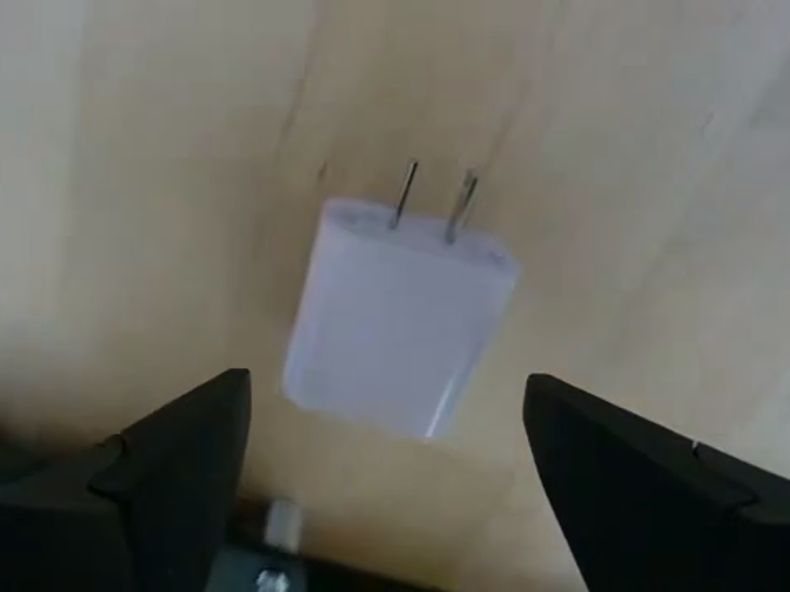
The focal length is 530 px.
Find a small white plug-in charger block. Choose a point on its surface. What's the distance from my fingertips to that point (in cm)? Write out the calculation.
Where the fingertips would meet: at (385, 394), depth: about 11.0 cm
Small white plug-in charger block: at (399, 318), depth: about 10.8 cm
Forward = object depth - fingertip depth = 10.8 - 11.0 = -0.2 cm
Right of the fingertips: about 0.3 cm
Down from the fingertips: about -1.6 cm
Distance = sqrt(forward^2 + right^2 + down^2) = sqrt((-0.2)^2 + 0.3^2 + (-1.6)^2) = 1.6 cm
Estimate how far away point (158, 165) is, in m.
0.123
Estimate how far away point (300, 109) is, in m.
0.117
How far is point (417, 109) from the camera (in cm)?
11.6
